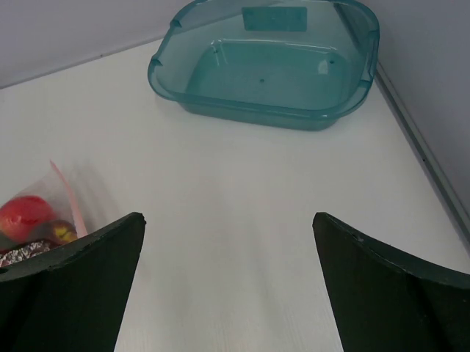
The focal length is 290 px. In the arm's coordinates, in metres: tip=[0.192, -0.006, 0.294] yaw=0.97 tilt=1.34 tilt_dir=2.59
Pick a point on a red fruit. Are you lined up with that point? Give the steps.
Red fruit: pixel (23, 213)
Going straight down, the gripper lands at: (270, 281)
Offset right in the image ≈ -0.371 m
Offset up in the image ≈ 0.100 m
Image right, in the arm's axes = (cos(yaw), sin(yaw)) = (cos(0.97), sin(0.97)) = (0.565, 0.825)
Image up, in the arm's axes = (-sin(yaw), cos(yaw)) = (-0.825, 0.565)
Move = offset right * image right + offset up * image up = -0.371 * (0.565, 0.825) + 0.100 * (-0.825, 0.565) = (-0.292, -0.250) m
New position = tip + move = (0.192, -0.006) + (-0.292, -0.250) = (-0.100, -0.256) m
Length of the move = sqrt((-0.292)^2 + (-0.250)^2) = 0.384 m
Lined up (within 0.02 m)? 0.384 >= 0.02, so no
